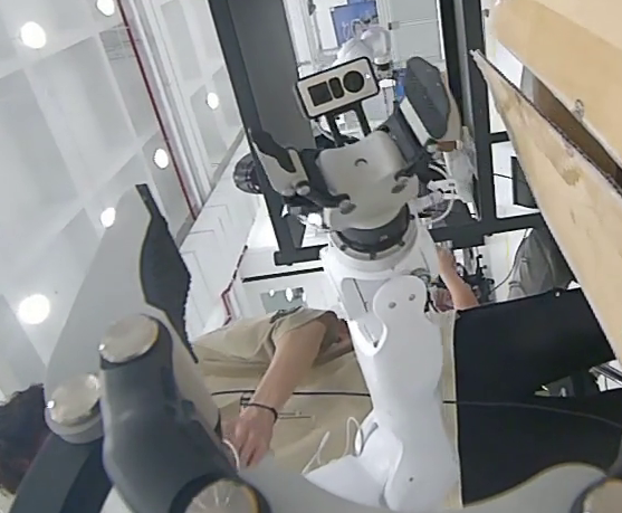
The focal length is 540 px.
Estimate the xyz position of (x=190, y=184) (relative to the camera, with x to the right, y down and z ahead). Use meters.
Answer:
(-1.058, -0.605, 5.188)

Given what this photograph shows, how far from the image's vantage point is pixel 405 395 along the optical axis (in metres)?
0.520

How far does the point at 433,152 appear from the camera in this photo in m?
0.345

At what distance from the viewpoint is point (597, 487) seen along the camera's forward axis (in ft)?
0.194

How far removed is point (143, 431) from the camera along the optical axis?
7.9 centimetres

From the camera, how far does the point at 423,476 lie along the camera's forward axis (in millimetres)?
553

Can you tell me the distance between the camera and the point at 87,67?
14.557 feet

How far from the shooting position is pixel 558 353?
3.014 ft

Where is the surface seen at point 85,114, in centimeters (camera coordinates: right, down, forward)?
(-169.5, -104.9, 445.7)

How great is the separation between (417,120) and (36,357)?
4.213 metres

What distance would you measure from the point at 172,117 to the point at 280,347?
4.223 m

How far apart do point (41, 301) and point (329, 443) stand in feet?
12.094

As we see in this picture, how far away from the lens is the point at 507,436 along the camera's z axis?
887mm

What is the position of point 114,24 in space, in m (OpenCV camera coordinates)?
(-1.621, -1.838, 4.581)

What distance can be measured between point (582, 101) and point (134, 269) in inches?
5.15

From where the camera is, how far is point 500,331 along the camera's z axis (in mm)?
949

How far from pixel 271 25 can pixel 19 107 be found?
145.32 inches

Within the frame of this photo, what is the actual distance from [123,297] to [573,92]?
0.456ft
